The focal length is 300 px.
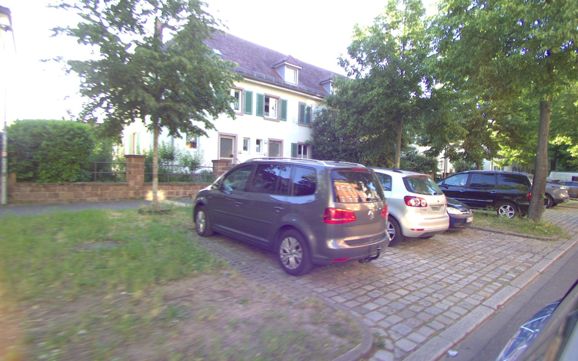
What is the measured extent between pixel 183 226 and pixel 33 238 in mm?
2517

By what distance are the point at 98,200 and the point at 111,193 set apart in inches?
16.9

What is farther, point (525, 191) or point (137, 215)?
point (525, 191)

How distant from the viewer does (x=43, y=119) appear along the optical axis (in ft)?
31.3

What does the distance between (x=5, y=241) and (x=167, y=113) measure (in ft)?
11.3

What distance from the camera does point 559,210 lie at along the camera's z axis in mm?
14182

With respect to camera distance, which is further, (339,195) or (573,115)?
(573,115)

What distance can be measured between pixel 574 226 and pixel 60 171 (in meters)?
16.5

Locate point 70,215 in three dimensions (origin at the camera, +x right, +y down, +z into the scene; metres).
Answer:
(-4.76, 0.74, 6.61)

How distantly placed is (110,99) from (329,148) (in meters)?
13.9

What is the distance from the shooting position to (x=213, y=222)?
5.94 m

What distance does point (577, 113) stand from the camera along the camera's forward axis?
16.4 metres

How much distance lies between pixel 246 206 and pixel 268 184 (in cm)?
51

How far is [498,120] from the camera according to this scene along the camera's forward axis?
2024cm

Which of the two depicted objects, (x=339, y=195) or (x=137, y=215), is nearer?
(x=339, y=195)

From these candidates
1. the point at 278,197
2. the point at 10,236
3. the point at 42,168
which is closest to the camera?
the point at 278,197

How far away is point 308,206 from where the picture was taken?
4222 millimetres

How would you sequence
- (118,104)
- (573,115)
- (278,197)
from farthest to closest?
(573,115) → (118,104) → (278,197)

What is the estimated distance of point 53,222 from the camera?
605cm

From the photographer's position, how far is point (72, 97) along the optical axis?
6.22 metres

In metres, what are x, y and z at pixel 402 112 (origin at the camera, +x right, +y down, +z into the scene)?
(5.35, -3.08, 14.36)

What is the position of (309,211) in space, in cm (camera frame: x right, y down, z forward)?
(29, 42, 419)

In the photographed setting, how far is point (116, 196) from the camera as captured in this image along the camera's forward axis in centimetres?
1025
